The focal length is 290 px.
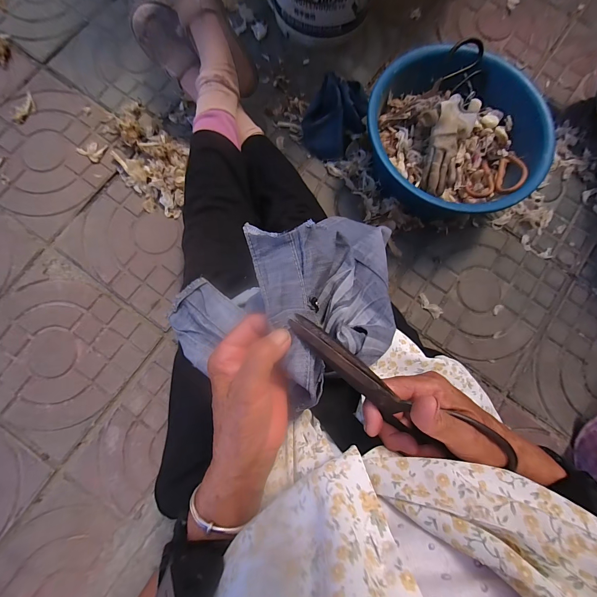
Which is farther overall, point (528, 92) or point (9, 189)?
point (9, 189)

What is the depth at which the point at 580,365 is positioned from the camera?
0.580 m

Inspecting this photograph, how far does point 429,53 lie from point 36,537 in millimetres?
1133

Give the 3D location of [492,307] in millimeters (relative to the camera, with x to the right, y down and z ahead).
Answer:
(398, 18, 603)

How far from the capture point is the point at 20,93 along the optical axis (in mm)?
653

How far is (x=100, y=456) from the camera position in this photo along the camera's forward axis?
56.1cm

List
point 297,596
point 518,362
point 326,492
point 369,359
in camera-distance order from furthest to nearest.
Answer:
point 518,362 > point 369,359 > point 326,492 > point 297,596

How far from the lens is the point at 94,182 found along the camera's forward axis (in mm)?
634

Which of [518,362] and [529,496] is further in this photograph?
[518,362]

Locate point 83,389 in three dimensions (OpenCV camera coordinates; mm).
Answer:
(-419, 177, 573)

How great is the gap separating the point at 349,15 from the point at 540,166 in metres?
0.497

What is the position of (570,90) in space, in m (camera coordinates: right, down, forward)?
(0.631, -0.483, 0.684)

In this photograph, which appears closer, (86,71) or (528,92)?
(528,92)

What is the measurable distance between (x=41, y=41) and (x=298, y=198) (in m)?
0.764

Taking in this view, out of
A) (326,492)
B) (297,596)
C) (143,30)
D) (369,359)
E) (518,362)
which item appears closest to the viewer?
(297,596)

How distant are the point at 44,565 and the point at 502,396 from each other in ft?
2.958

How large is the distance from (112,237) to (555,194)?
962mm

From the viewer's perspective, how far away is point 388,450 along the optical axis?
0.244 meters

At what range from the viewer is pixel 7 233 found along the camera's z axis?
24.07 inches

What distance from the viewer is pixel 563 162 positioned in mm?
650

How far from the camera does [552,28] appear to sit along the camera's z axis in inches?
28.09

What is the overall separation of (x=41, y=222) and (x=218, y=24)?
20.54 inches

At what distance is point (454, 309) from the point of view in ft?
1.999
